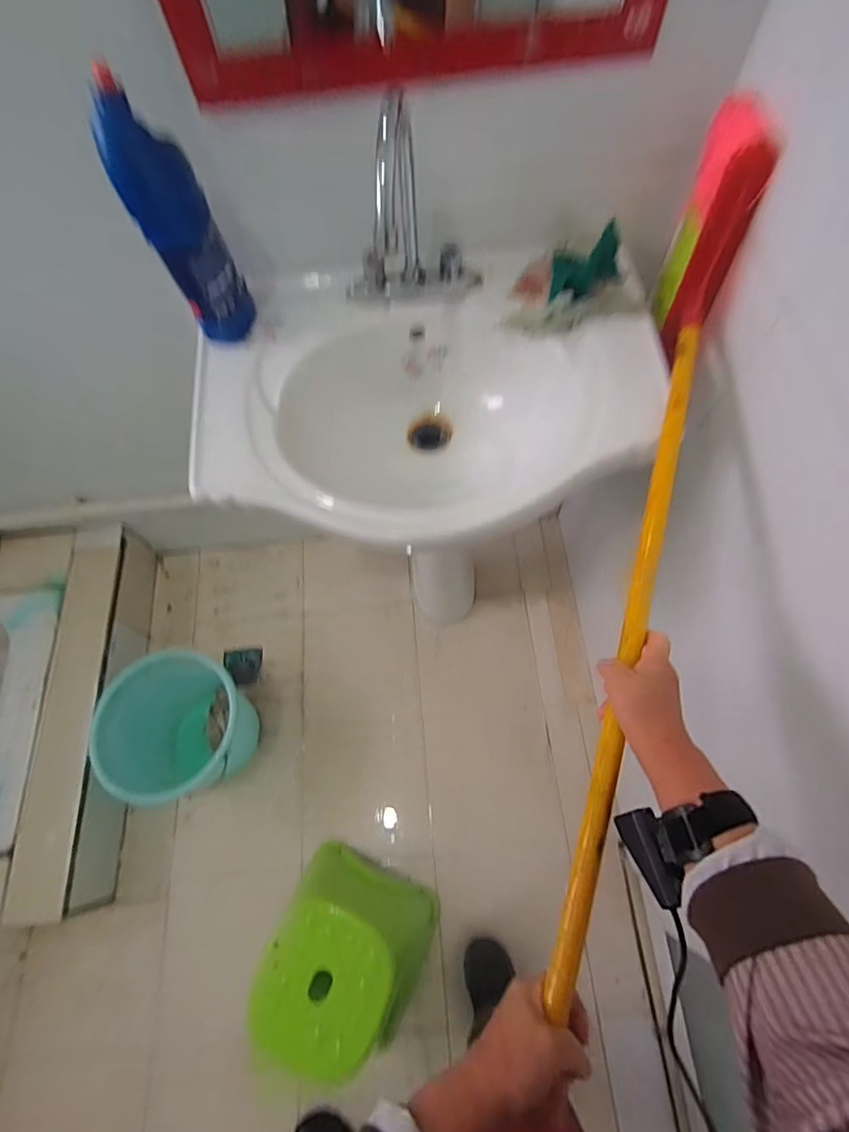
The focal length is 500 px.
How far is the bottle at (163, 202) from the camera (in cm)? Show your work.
Edge pixels: (92, 69), (250, 333)
Real span ≈ 34.7 cm
Span in pixels = √((250 − 92)² + (333 − 69)²) = 308 px
Depth = focal length × real span ÷ span in pixels = 500 × 34.7 ÷ 308 = 56.3 cm
